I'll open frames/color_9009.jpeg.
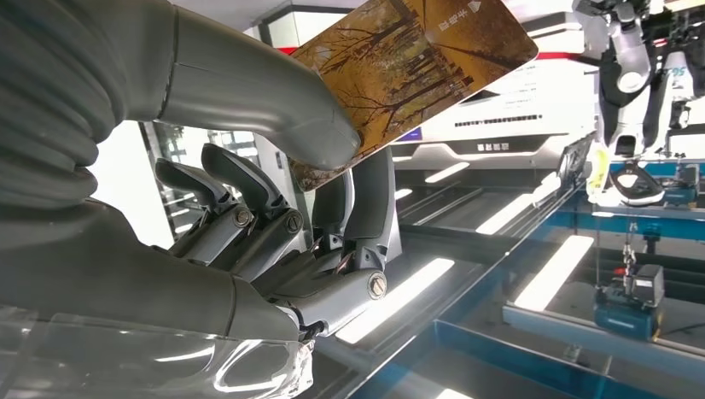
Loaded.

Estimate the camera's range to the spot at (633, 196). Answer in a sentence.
The depth of the spot at (633, 196) is 1.91 m.

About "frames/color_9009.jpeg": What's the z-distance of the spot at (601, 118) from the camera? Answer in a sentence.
The spot at (601, 118) sits 1.78 m from the camera.

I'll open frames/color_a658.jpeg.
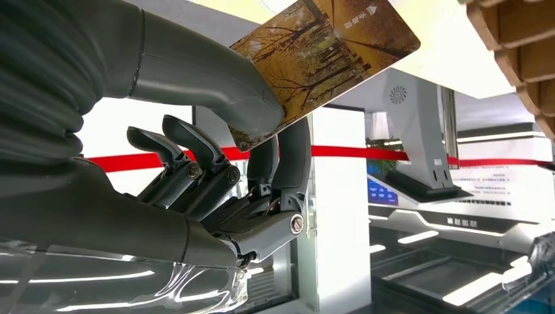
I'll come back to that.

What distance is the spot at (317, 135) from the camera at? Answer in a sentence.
The distance between the lens and the spot at (317, 135) is 3.62 m.

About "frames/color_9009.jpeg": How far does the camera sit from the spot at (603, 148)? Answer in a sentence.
From the lens, the spot at (603, 148) is about 1.76 m away.

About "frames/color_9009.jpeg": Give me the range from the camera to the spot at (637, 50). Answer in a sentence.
The distance from the camera to the spot at (637, 50) is 1.54 m.

